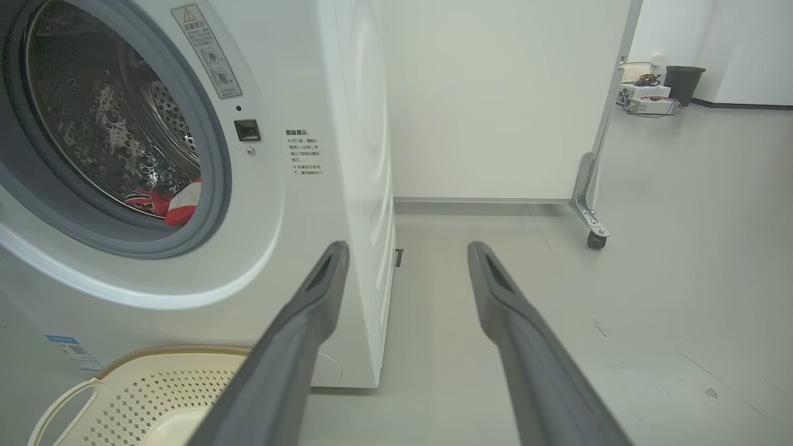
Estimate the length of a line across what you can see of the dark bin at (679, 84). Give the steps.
True size ~ 26.9 cm
Endpoints: (664, 82), (695, 87)
Size in pixels = sqrt((695 - 664)**2 + (87 - 82)**2) = 31 px
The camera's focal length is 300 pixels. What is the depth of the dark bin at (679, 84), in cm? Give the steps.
Distance from the camera = focal length * true size / size in pixels = 300 * 26.9 / 31 = 260.3 cm
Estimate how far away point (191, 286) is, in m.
0.424
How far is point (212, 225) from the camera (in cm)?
36.4
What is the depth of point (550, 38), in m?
0.732
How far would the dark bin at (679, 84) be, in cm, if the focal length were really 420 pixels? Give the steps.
Distance from the camera = focal length * true size / size in pixels = 420 * 26.9 / 31 = 364.5 cm
